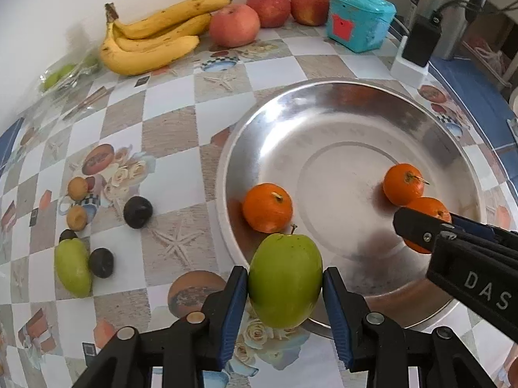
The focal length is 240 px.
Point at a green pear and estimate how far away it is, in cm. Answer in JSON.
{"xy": [285, 266], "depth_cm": 10.9}
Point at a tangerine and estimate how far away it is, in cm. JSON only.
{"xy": [268, 206], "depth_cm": 16.3}
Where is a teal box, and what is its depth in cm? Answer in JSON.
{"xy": [359, 18], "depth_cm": 23.2}
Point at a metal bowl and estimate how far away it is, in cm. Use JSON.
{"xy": [327, 139], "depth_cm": 22.1}
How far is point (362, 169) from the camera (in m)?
0.21
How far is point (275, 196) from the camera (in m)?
0.17
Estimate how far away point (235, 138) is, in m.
0.18
